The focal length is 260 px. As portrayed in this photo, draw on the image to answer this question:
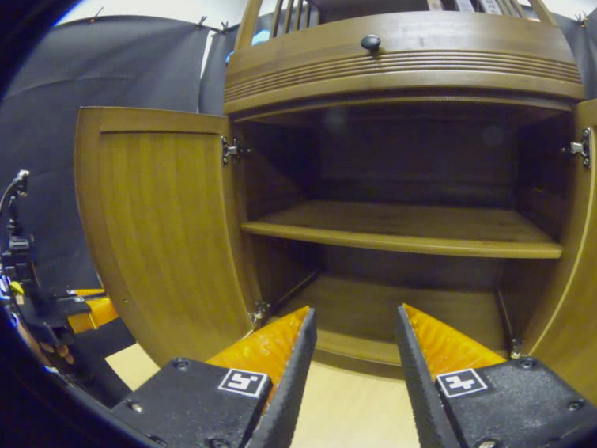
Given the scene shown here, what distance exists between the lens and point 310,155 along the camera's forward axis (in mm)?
638

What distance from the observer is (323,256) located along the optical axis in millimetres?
737

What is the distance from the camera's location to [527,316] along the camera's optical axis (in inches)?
10.87

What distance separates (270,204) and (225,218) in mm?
125

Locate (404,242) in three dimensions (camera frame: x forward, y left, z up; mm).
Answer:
(319, -141, -30)

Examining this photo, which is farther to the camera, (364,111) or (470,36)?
(364,111)

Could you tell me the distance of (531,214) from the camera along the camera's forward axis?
1.044 ft

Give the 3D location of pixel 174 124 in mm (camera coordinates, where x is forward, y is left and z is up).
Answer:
(333, 201, 164)

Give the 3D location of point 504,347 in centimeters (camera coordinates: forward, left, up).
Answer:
(30.6, -36.1, -27.9)

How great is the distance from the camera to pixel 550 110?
0.549ft

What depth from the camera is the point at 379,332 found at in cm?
46.5

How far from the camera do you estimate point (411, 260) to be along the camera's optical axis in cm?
60.2

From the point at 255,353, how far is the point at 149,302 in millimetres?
320

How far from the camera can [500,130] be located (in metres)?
0.384

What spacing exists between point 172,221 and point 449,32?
504 mm

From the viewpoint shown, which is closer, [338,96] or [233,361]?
[233,361]

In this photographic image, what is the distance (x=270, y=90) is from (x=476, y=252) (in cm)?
41.3

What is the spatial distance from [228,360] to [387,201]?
1.814 ft

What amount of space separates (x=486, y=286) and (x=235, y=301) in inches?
24.03

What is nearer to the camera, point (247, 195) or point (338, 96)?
point (338, 96)

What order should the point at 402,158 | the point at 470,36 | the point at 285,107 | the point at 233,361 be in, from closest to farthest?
the point at 233,361
the point at 470,36
the point at 285,107
the point at 402,158

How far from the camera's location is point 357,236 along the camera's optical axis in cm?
36.3

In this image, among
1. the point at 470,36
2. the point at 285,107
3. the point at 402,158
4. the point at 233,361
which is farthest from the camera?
the point at 402,158
